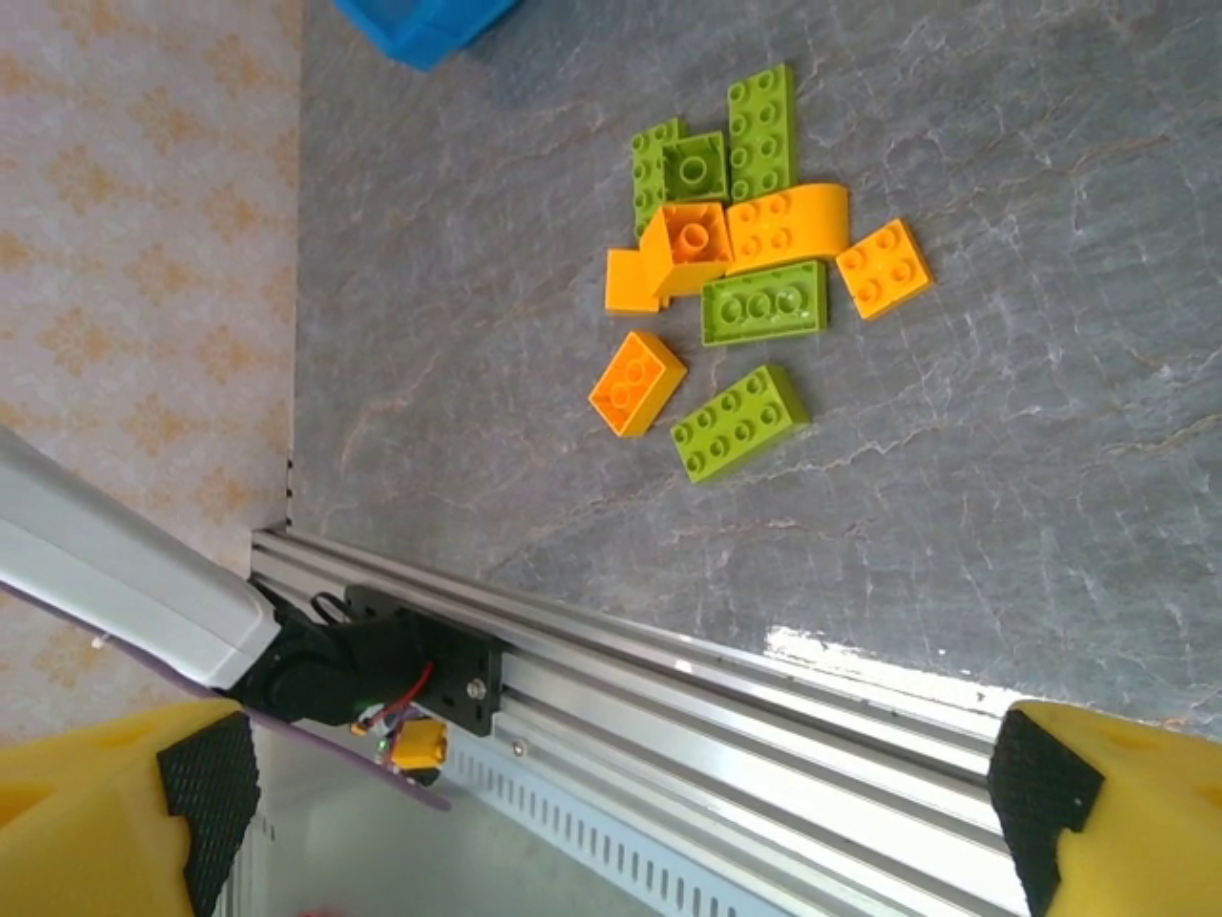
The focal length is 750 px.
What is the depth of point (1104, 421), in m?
0.272
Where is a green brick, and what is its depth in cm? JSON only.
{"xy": [757, 411], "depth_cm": 34.9}
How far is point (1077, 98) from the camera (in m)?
0.276
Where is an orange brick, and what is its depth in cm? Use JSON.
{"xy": [642, 377], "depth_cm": 39.1}
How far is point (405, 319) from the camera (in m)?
0.582
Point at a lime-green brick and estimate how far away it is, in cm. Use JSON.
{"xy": [760, 100], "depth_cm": 35.7}
